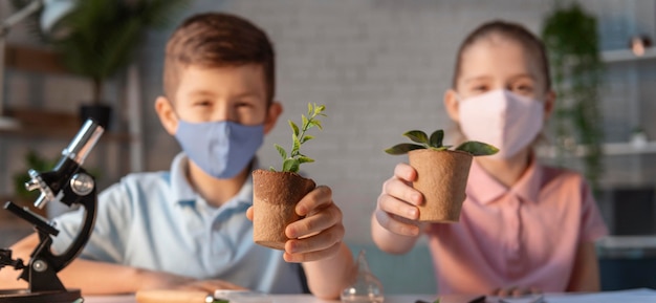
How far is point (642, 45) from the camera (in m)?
5.086
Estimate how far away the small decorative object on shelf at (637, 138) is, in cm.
507.4
